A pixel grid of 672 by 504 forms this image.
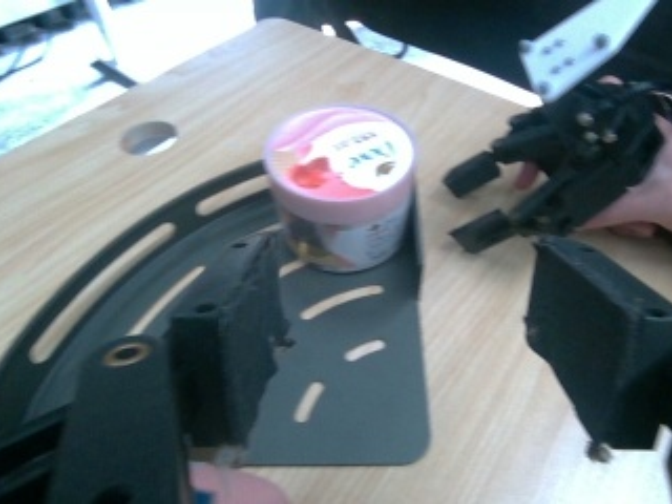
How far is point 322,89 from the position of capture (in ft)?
1.524

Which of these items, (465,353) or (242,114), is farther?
(242,114)

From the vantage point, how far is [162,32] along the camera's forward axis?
1828 mm

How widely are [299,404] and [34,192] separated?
0.956 ft

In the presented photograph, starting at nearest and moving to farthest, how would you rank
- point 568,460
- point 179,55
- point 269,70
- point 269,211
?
point 568,460 → point 269,211 → point 269,70 → point 179,55

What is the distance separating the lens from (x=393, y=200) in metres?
0.274

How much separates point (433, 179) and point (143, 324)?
0.789 ft

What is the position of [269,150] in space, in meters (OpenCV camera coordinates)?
(-0.041, -0.064, 0.290)

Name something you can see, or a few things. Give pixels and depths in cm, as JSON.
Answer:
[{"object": "dark slotted metal tray", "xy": [362, 402], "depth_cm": 25.7}, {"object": "round pink-lidded plastic tub", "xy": [341, 183], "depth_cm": 26.8}]

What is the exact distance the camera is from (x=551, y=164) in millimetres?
317

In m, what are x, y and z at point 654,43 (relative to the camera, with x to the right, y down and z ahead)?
(0.686, -0.451, 0.933)

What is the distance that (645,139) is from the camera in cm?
24.9

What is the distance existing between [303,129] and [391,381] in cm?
16.9

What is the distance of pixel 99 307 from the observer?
0.979ft

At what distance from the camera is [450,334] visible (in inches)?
11.08

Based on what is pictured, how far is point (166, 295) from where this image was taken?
0.310 metres

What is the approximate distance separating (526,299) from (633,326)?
9.45 inches

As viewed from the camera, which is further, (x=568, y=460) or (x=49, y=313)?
(x=49, y=313)
